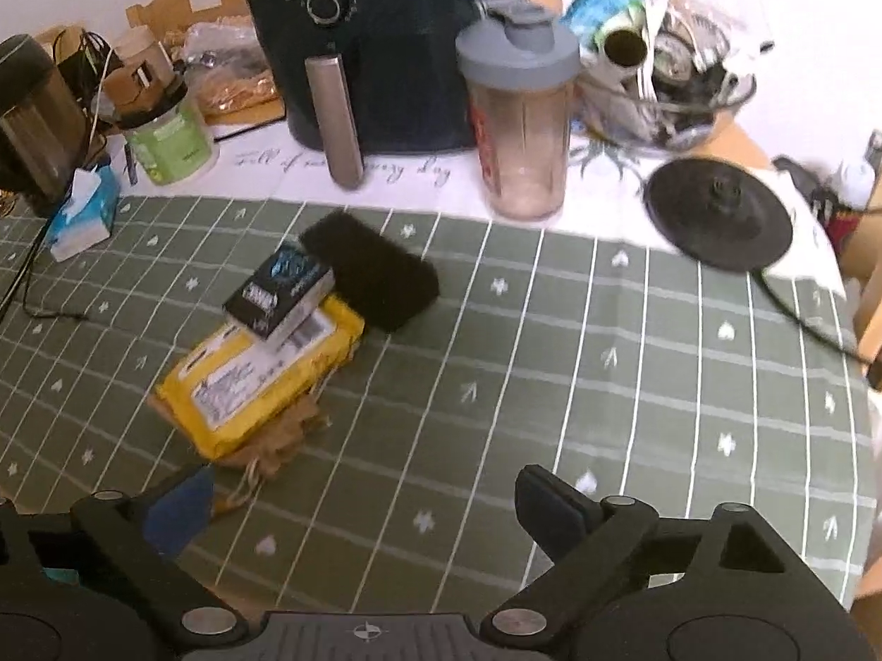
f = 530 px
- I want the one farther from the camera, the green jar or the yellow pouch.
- The green jar.
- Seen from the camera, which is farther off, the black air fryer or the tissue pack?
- The tissue pack.
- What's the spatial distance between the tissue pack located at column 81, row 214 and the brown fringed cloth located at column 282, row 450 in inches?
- 16.8 inches.
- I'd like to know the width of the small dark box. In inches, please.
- 2.9 inches.
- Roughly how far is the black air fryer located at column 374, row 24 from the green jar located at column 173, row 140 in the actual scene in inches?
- 11.3 inches.
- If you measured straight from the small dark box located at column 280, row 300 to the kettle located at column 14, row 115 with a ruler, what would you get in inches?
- 20.8 inches.
